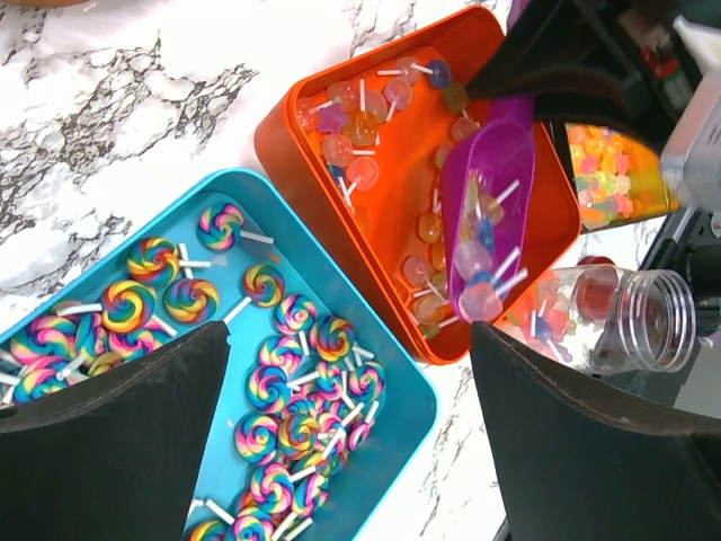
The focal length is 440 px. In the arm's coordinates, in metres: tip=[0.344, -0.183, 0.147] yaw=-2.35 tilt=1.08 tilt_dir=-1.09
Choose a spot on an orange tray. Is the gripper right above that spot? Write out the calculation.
Orange tray: pixel (386, 239)
Where the gripper would land: (246, 331)
Gap right in the picture ≈ 0.097 m
Gap up in the picture ≈ 0.064 m
Picture right, in the arm's axes = (cos(yaw), sin(yaw)) = (cos(-2.35), sin(-2.35)) = (-0.703, -0.711)
Picture up, in the arm's axes = (-sin(yaw), cos(yaw)) = (0.711, -0.703)
Move = gap right × picture right + gap up × picture up = 0.097 × (-0.703, -0.711) + 0.064 × (0.711, -0.703) = (-0.023, -0.114) m
Goal = tip + move = (0.344, -0.183) + (-0.023, -0.114) = (0.321, -0.297) m
Length of the move = √((-0.023)² + (-0.114)²) = 0.116 m
Lined up (within 0.02 m)? 0.116 ≥ 0.02, so no
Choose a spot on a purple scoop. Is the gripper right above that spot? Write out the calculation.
Purple scoop: pixel (499, 151)
Where the gripper would land: (246, 331)
Gap right in the picture ≈ 0.136 m
Gap up in the picture ≈ 0.111 m
Picture right, in the arm's axes = (cos(yaw), sin(yaw)) = (cos(-2.35), sin(-2.35)) = (-0.703, -0.711)
Picture up, in the arm's axes = (-sin(yaw), cos(yaw)) = (0.711, -0.703)
Move = gap right × picture right + gap up × picture up = 0.136 × (-0.703, -0.711) + 0.111 × (0.711, -0.703) = (-0.017, -0.175) m
Goal = tip + move = (0.344, -0.183) + (-0.017, -0.175) = (0.327, -0.358) m
Length of the move = √((-0.017)² + (-0.175)²) = 0.176 m
Lined up (within 0.02 m)? 0.176 ≥ 0.02, so no
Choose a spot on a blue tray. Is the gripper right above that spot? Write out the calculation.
Blue tray: pixel (407, 417)
Where the gripper would land: (246, 331)
Gap right in the picture ≈ 0.093 m
Gap up in the picture ≈ -0.053 m
Picture right, in the arm's axes = (cos(yaw), sin(yaw)) = (cos(-2.35), sin(-2.35)) = (-0.703, -0.711)
Picture up, in the arm's axes = (-sin(yaw), cos(yaw)) = (0.711, -0.703)
Move = gap right × picture right + gap up × picture up = 0.093 × (-0.703, -0.711) + (-0.053) × (0.711, -0.703) = (-0.103, -0.029) m
Goal = tip + move = (0.344, -0.183) + (-0.103, -0.029) = (0.241, -0.212) m
Length of the move = √((-0.103)² + (-0.029)²) = 0.107 m
Lined up (within 0.02 m)? 0.107 ≥ 0.02, so no
